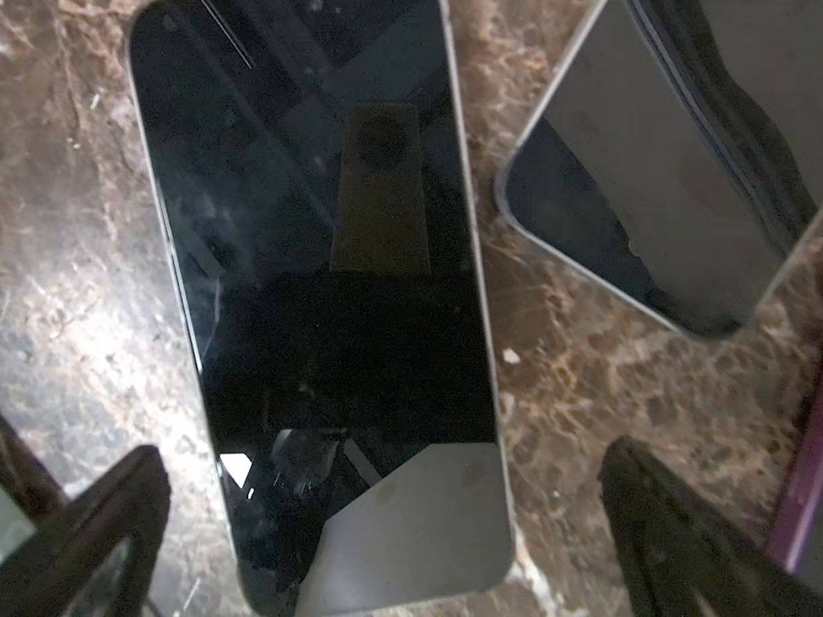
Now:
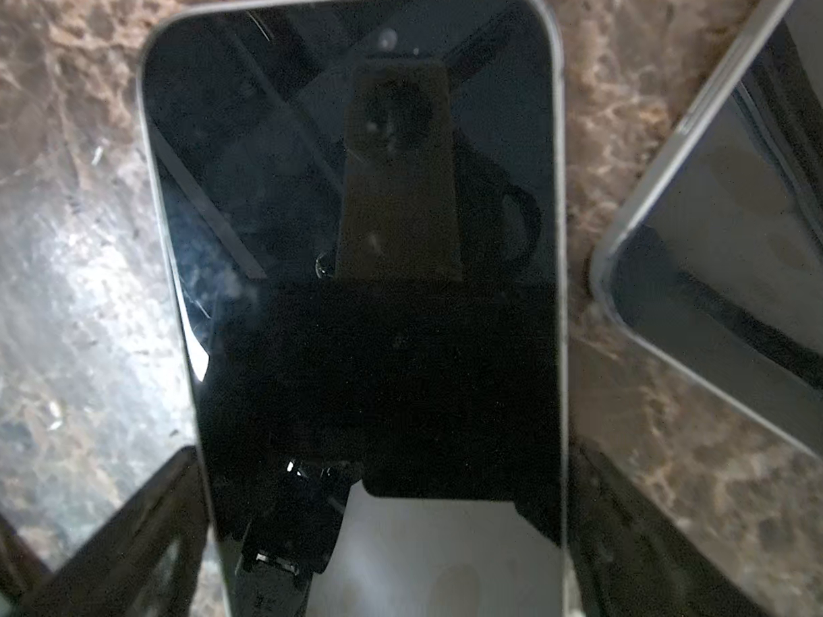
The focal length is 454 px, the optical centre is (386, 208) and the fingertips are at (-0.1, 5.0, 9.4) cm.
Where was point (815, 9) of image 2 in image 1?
out of view
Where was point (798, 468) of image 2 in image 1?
[673, 351]
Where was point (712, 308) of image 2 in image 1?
[589, 211]
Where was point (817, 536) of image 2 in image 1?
[694, 410]
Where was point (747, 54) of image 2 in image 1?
[597, 10]
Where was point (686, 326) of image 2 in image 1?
[569, 226]
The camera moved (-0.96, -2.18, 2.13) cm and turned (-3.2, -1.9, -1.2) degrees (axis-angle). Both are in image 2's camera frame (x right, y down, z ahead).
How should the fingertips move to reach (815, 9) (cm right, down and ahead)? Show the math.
In image 1: out of view, so can't triangulate
Depth by eye ~ 7.5 cm
Right of the camera ~ 7.2 cm
Down from the camera ~ -3.1 cm
From the fingertips = (right, down, depth) - fingertips = (7.2, -3.1, 7.5) - (-0.1, 5.0, 9.4) = (7.3, -8.1, -1.9) cm
Between the fingers? no
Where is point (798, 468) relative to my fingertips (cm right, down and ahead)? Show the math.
In image 1: (673, 351)
Lens distortion: small
With the camera's turn undone = (673, 351) rotated by (3.2, 1.9, 1.2) degrees = (687, 332)
Shift in y = 332 - 468 = -136 px
Pixels from centre = 332 - 208 = 124 px
Depth = (focal length * move down - pixels from centre * move ahead) / shift = (454 * (-2.18) - 124 * 2.13) / (-136) = (-989.72 - 264.12) / (-136) = -1253.84 / (-136) = 9.2 cm
Right of the camera ~ 8.4 cm
Down from the camera ~ 5.0 cm
From the fingertips = (right, down, depth) - fingertips = (8.4, 5.0, 9.2) - (-0.1, 5.0, 9.4) = (8.5, 0.0, -0.2) cm
Between the fingers? no
